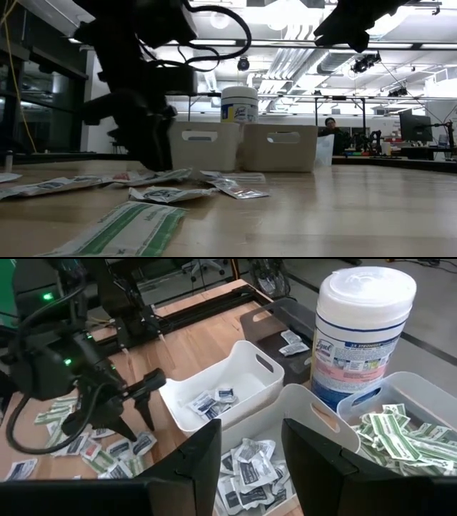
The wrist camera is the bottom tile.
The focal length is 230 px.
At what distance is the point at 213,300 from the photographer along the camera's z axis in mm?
752

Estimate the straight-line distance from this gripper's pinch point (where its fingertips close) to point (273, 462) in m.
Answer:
0.251

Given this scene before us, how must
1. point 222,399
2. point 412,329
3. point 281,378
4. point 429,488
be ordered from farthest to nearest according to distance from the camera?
point 412,329 > point 222,399 > point 281,378 > point 429,488

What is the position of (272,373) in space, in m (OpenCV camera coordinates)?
(0.075, -0.027, 0.438)

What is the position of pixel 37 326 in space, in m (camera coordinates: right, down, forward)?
(-0.255, -0.079, 0.298)

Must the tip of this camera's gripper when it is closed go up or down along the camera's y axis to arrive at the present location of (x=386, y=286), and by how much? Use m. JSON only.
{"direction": "up", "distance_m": 0.135}

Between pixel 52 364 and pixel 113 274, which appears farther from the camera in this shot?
pixel 113 274

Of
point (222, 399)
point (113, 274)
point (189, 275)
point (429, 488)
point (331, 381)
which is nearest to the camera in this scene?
point (429, 488)

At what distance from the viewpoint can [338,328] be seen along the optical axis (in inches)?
11.04

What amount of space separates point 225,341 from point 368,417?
0.377m

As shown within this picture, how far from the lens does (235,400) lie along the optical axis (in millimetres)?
452

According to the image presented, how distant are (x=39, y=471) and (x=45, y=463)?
0.017 metres

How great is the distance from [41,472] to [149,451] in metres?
0.204

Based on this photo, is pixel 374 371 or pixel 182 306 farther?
pixel 182 306

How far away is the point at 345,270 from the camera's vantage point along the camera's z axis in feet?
1.000

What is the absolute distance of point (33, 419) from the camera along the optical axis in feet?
1.697

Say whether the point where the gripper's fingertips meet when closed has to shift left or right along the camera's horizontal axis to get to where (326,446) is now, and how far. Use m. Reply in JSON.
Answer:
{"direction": "right", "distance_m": 0.020}

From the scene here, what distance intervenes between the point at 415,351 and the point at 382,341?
5.732 feet

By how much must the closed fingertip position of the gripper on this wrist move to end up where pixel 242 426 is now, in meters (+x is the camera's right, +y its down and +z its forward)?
(0.004, 0.041, 0.247)

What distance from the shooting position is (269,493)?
12.25 inches

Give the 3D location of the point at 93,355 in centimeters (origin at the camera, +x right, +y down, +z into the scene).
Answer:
(-20.9, -4.8, 34.3)

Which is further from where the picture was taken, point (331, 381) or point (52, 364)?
point (331, 381)

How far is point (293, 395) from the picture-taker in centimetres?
36.3

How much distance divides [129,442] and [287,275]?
286.4 centimetres

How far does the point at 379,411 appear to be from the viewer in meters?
0.369

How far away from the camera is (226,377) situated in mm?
473

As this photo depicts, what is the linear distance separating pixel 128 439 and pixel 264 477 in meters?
0.270
